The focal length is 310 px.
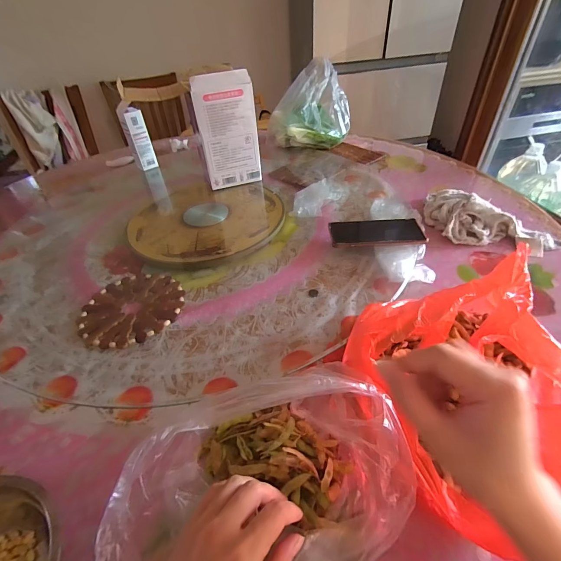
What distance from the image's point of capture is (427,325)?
0.991ft

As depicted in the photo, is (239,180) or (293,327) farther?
(239,180)

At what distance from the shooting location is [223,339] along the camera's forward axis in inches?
17.39

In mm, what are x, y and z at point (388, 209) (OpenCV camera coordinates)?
(222, -145, 631)

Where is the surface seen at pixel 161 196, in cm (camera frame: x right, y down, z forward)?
(-34.3, -24.2, 88.9)

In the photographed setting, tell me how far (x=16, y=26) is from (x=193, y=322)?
1840 mm

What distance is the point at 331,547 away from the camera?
25.5cm

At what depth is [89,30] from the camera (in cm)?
152.8

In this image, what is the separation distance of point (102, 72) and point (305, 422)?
205.3 centimetres

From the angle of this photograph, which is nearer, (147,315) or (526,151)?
(147,315)

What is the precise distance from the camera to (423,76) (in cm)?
175.0

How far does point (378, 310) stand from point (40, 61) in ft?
6.485

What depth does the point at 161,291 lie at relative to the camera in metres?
0.513

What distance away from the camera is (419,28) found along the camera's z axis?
6.271 feet

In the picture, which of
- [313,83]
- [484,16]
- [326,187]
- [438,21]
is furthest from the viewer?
[438,21]

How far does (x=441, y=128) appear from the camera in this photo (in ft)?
5.226

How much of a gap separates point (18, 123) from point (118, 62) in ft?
1.947

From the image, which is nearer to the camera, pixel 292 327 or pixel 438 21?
pixel 292 327

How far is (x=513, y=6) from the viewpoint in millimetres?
1256

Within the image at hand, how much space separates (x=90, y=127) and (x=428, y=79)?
6.041 ft

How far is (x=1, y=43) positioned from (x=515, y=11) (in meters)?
2.203

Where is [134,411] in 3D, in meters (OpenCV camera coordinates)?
(-0.178, 0.159, 0.374)

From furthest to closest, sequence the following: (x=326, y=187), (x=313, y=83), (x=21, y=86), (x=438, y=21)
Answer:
1. (x=438, y=21)
2. (x=21, y=86)
3. (x=313, y=83)
4. (x=326, y=187)
